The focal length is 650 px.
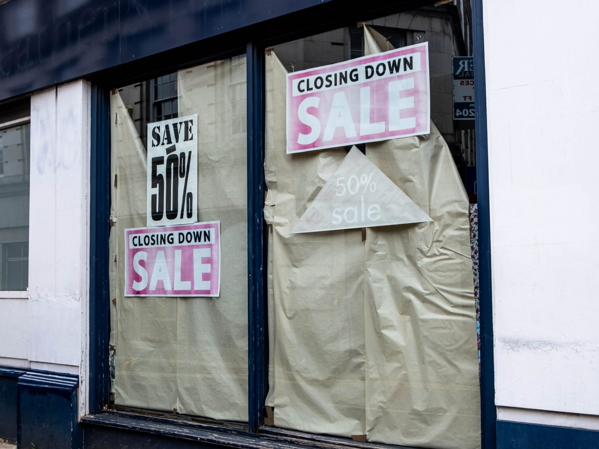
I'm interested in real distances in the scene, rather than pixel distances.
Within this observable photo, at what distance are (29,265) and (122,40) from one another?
247 cm

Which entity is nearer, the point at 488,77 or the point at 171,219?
the point at 488,77

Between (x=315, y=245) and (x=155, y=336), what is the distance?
189 centimetres

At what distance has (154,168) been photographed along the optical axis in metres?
5.91

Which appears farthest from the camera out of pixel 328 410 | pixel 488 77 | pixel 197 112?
pixel 197 112

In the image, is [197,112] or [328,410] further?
[197,112]

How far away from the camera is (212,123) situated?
18.3 feet

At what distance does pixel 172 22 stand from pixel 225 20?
591mm

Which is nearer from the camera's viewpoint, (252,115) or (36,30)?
(252,115)

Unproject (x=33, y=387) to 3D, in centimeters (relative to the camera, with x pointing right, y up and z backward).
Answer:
(-258, -158, -623)

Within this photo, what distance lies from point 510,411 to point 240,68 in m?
3.37

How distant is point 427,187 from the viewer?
447cm

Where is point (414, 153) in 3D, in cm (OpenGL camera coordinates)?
(79, 49, -452)

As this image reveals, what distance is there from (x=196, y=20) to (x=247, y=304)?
2.39 m

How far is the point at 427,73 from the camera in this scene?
4494 millimetres

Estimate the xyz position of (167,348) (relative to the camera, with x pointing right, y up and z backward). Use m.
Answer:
(-1.17, -1.10, -5.75)

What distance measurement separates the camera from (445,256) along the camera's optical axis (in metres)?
4.38

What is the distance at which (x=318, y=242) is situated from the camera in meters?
4.91

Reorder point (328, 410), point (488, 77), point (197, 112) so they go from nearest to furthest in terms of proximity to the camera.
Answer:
1. point (488, 77)
2. point (328, 410)
3. point (197, 112)

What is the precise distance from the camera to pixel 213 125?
5.57 metres

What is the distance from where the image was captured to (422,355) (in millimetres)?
4428

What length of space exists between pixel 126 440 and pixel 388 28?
4048 millimetres

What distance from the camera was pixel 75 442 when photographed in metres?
5.93
